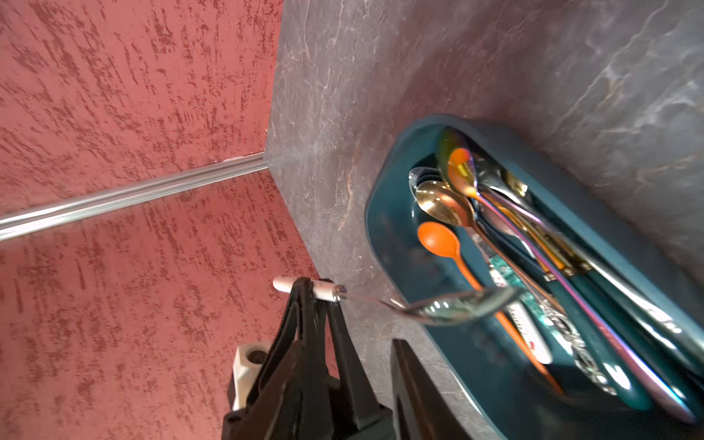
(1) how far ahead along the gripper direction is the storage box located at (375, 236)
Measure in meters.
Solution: 0.168 meters.
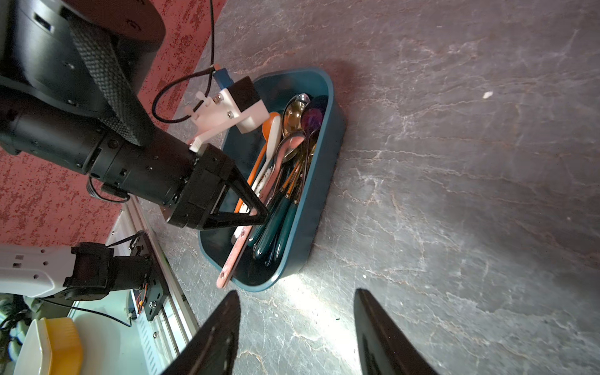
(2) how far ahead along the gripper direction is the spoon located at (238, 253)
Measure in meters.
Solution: 0.115 meters.
